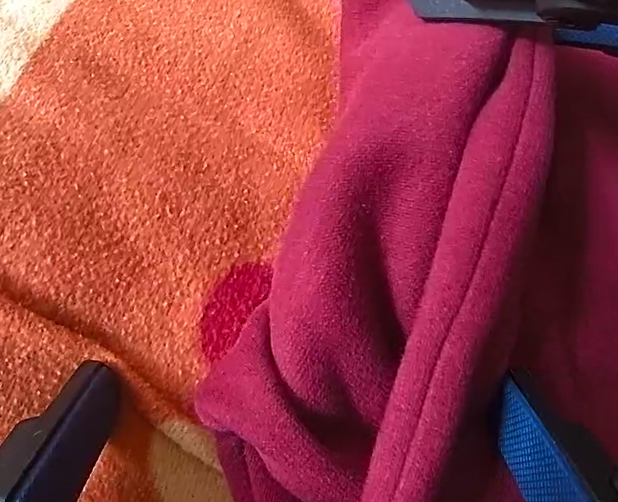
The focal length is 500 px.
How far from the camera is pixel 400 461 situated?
82 millimetres

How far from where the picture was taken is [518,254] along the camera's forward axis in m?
0.084

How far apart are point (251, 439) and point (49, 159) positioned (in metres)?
0.088

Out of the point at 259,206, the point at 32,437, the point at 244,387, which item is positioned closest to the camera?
the point at 32,437

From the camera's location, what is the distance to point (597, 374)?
0.115 meters

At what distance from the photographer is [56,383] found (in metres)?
0.103

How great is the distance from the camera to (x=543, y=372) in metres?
0.113

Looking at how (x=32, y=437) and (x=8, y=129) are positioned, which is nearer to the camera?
(x=32, y=437)

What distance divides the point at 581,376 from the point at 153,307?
4.41 inches

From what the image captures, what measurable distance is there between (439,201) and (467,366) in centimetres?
3.0

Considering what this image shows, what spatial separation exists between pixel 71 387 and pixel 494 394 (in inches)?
3.64

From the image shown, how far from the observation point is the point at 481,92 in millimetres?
89

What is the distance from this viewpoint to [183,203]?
0.440ft

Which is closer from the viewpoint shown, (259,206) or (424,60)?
(424,60)

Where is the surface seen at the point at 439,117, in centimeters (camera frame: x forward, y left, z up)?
(9.0, -2.5, 2.5)

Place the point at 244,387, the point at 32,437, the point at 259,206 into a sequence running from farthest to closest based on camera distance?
the point at 259,206 > the point at 244,387 > the point at 32,437

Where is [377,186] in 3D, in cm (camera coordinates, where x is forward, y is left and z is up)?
(9.6, -1.3, 1.2)

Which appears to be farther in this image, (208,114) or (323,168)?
(208,114)

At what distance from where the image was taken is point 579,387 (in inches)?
4.44

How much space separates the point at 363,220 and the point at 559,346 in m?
0.065

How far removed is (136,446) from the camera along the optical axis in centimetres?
10.7

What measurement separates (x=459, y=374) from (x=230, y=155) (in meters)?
0.095

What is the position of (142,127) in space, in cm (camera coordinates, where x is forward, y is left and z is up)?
(13.7, 4.8, 3.6)
